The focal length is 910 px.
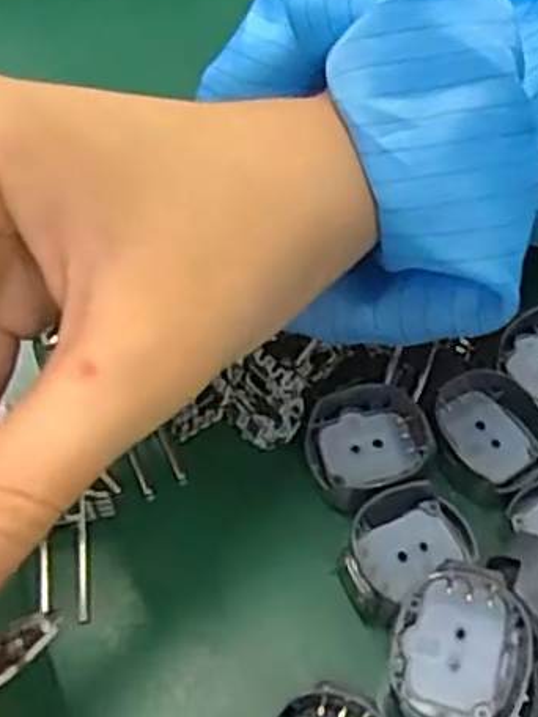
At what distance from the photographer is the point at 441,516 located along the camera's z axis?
0.206 meters

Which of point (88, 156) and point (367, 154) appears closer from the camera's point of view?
point (88, 156)

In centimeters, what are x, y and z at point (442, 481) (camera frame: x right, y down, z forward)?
(4.0, 2.8, 21.8)

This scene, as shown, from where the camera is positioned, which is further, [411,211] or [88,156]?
[411,211]

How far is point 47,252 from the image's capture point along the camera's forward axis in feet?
0.474

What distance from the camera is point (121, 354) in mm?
142

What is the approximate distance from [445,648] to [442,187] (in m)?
0.087

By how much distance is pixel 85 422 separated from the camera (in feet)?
0.464

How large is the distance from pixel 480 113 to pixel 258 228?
47 millimetres

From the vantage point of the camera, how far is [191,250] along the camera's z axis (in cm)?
14.4

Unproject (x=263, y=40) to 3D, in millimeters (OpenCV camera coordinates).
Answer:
(-1, -73, 201)

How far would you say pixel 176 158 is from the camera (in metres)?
0.146

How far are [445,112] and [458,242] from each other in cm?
2.4

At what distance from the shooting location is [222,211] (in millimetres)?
147

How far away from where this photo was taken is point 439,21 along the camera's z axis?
157mm

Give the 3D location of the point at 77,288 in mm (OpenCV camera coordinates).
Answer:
(-31, -12, 145)

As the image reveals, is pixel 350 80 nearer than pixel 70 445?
No

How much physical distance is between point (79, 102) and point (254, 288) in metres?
0.041

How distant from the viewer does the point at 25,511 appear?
14.1 cm

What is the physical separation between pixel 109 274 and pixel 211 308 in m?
0.017

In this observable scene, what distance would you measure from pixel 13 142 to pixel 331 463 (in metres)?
0.110
